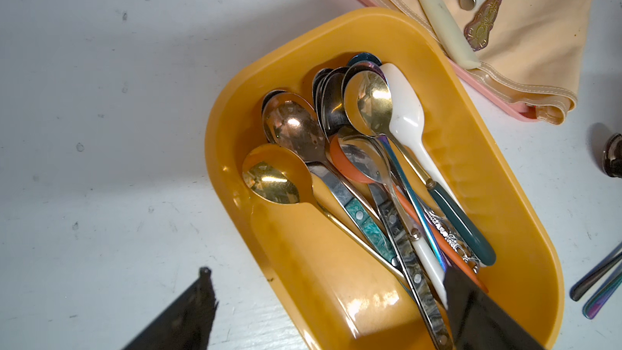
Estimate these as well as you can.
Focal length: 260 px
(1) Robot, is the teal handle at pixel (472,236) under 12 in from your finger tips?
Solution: Yes.
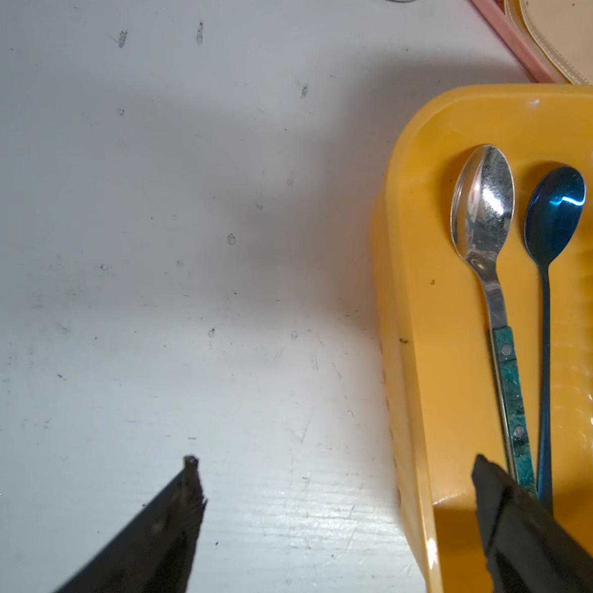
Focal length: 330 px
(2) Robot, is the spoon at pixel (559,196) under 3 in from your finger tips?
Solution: No.
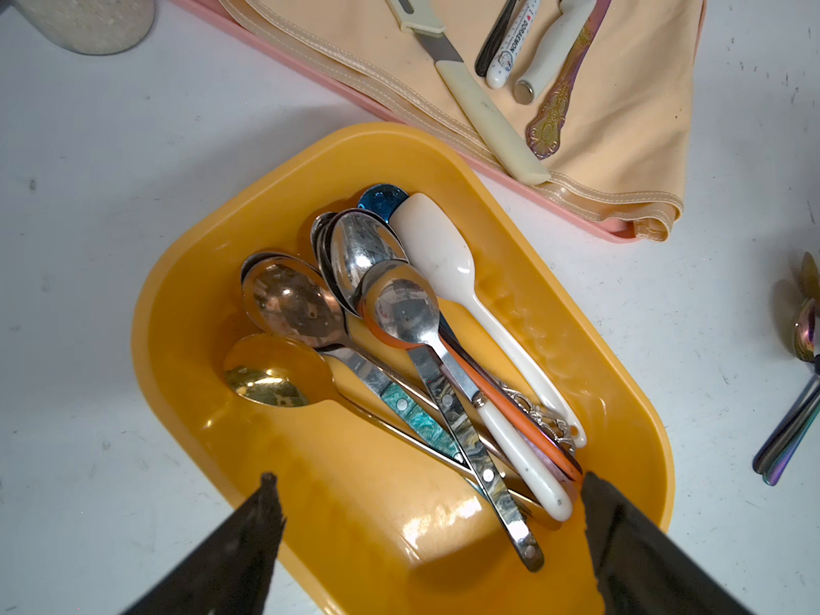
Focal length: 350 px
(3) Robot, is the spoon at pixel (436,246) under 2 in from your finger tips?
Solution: No.
